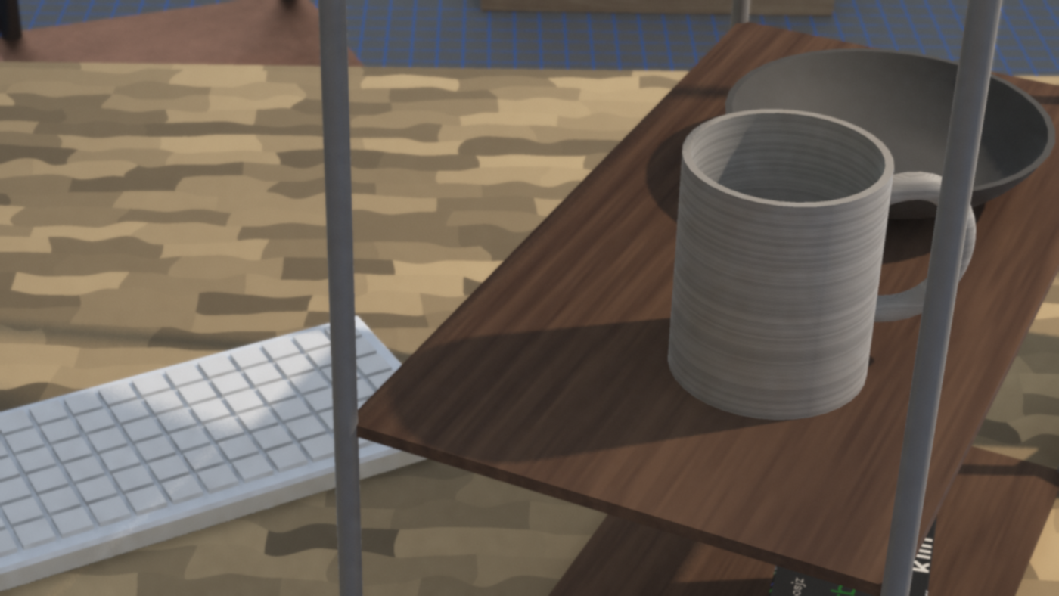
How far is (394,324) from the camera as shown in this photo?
1.170 metres

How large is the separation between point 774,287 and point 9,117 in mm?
841

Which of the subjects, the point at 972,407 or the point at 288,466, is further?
the point at 288,466

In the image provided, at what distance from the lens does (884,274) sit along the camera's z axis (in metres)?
0.800

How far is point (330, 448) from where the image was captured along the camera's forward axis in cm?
103.5

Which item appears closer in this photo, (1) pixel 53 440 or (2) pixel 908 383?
(2) pixel 908 383

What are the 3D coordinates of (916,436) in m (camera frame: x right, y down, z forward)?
(0.115, 0.041, 0.597)

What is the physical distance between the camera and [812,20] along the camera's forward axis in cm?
389.2

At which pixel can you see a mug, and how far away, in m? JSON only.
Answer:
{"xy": [785, 265], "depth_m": 0.678}

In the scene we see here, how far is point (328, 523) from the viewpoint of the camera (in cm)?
100.9

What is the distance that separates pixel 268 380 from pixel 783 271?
1.542 ft

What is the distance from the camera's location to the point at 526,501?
102.8cm

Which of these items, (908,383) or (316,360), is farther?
(316,360)

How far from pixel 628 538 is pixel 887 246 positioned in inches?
9.72

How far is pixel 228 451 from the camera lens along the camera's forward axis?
1031mm

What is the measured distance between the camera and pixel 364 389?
1082 mm

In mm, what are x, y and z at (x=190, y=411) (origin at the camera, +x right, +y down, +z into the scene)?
(-181, 61, 1066)

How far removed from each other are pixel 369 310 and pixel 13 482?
257mm
